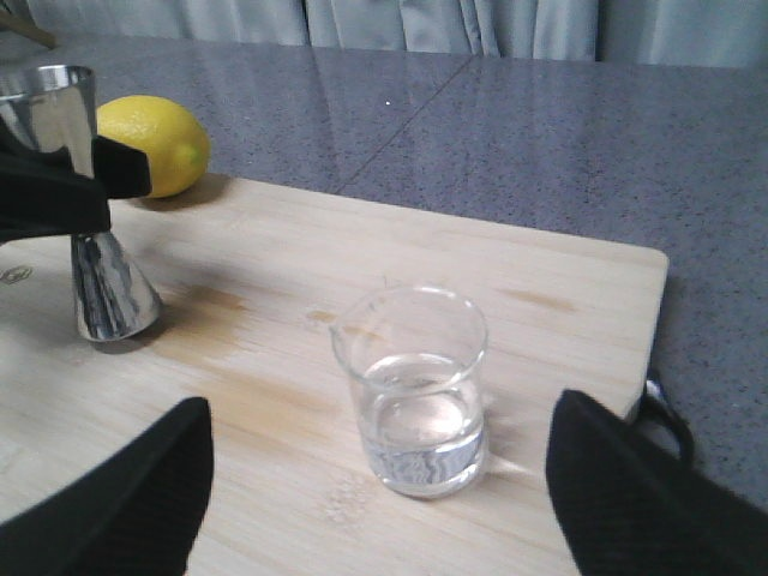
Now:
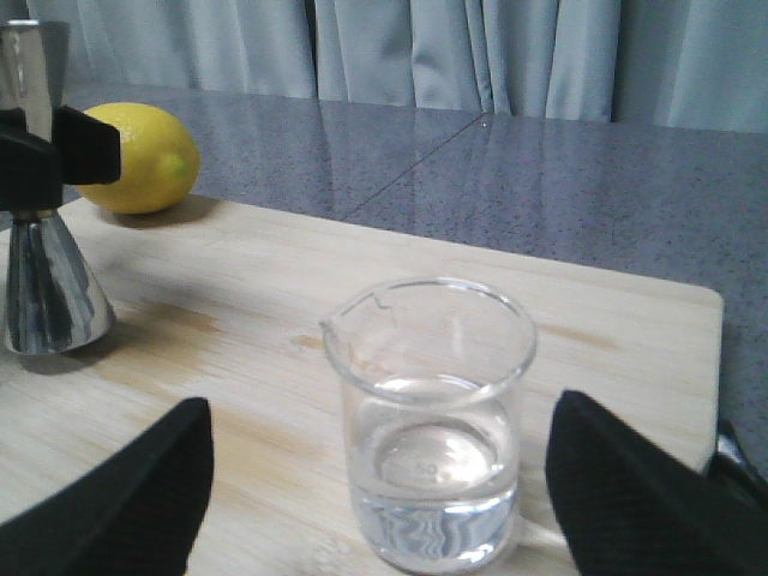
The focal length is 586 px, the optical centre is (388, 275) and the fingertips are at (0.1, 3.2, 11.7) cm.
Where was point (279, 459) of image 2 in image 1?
[306, 416]
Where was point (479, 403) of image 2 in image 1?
[451, 385]
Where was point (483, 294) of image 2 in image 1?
[451, 297]
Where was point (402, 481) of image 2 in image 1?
[398, 435]
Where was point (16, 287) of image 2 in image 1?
[83, 290]
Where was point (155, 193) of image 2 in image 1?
[174, 181]
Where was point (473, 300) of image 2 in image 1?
[444, 302]
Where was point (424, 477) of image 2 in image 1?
[413, 431]
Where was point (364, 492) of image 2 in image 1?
[370, 442]
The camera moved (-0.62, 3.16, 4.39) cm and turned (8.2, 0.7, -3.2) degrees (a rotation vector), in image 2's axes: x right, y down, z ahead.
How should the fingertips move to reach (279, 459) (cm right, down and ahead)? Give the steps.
In image 1: (306, 416)
Lens distortion: small
Without the rotation = (306, 416) rotated by (-8.2, -0.7, 3.2) degrees = (284, 504)
Disparity in y = 504 - 459 = 45 px
Pixels from centre = 504 - 275 = 229 px
Depth = (focal length · move down - pixels from centre · move ahead) / disparity = (586 · 3.16 - 229 · 4.39) / 45 = (1851.76 - 1005.31) / 45 = 846.45 / 45 = 18.8 cm
Right of the camera = (x - centre x) · depth / focal length = (279 - 388) · 18.8 / 586 = -3.5 cm
Down from the camera = (y - centre y) · depth / focal length = (459 - 275) · 18.8 / 586 = 5.9 cm
From the fingertips = (right, down, depth) - fingertips = (-3.5, 5.9, 18.8) - (0.1, 3.2, 11.7) = (-3.6, 2.7, 7.1) cm
Between the fingers? no
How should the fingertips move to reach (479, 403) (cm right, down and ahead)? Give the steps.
In image 1: (451, 385)
Lens distortion: small
Without the rotation = (451, 385) rotated by (-8.2, -0.7, 3.2) degrees = (437, 478)
Disparity in y = 478 - 403 = 75 px
Pixels from centre = 478 - 275 = 203 px
Depth = (focal length · move down - pixels from centre · move ahead) / disparity = (586 · 3.16 - 203 · 4.39) / 75 = (1851.76 - 891.17) / 75 = 960.59 / 75 = 12.8 cm
Right of the camera = (x - centre x) · depth / focal length = (479 - 388) · 12.8 / 586 = 2.0 cm
Down from the camera = (y - centre y) · depth / focal length = (403 - 275) · 12.8 / 586 = 2.8 cm
From the fingertips = (right, down, depth) - fingertips = (2.0, 2.8, 12.8) - (0.1, 3.2, 11.7) = (1.9, -0.4, 1.1) cm
Between the fingers? maybe
